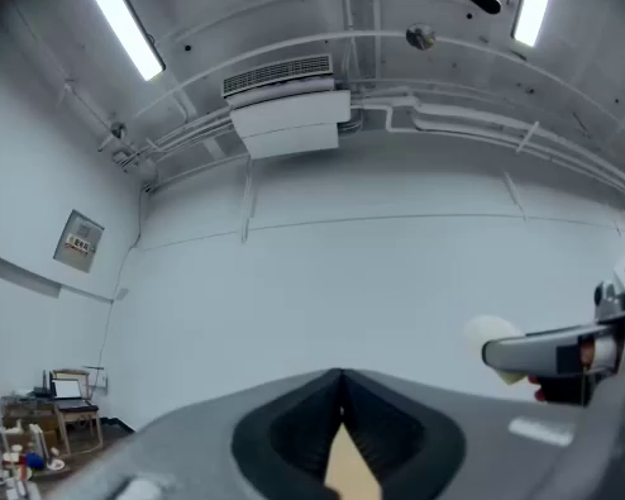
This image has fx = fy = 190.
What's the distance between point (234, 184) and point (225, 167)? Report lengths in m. Around 0.36 m, point to point.
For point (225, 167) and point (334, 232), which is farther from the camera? Point (225, 167), it's more distant.
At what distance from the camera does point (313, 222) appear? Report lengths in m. 1.49 m from the camera.
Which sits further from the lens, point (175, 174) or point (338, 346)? I'd go with point (175, 174).
